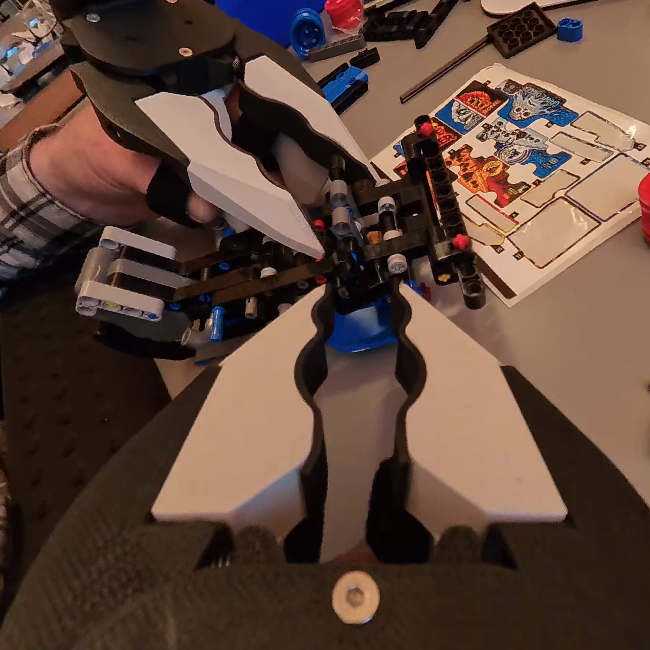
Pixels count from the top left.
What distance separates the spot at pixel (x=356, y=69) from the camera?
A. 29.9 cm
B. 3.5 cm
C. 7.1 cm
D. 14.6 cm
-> A. 29.9 cm
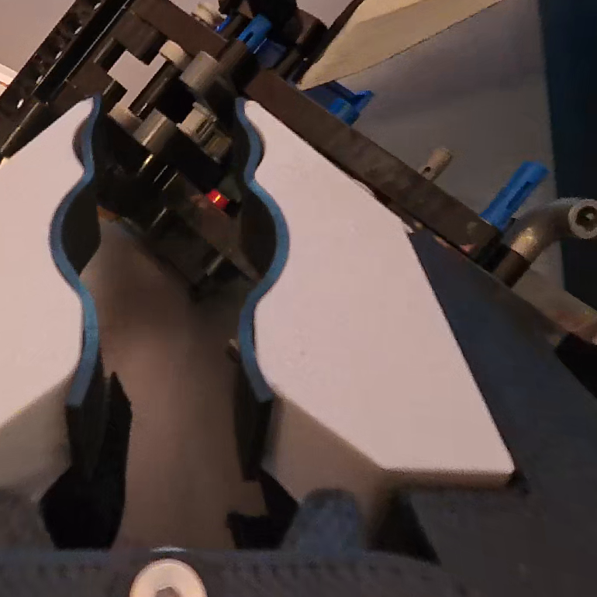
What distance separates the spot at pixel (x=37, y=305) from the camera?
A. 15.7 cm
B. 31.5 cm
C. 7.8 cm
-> C. 7.8 cm
